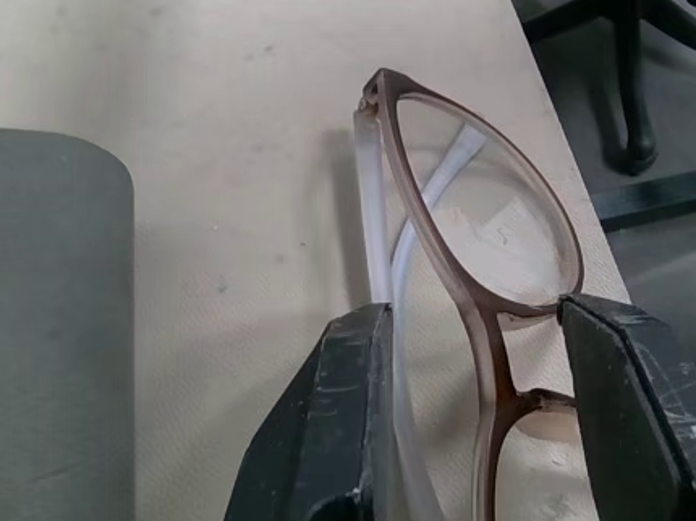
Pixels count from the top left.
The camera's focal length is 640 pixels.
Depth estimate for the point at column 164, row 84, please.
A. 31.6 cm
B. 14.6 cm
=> B.
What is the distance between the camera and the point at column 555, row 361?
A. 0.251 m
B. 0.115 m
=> B.
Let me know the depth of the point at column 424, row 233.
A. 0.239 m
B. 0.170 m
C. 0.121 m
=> C.
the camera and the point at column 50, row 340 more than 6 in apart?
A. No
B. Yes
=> A.
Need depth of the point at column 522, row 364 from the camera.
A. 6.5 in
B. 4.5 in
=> B.
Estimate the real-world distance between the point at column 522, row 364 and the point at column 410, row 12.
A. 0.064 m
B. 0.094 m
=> B.
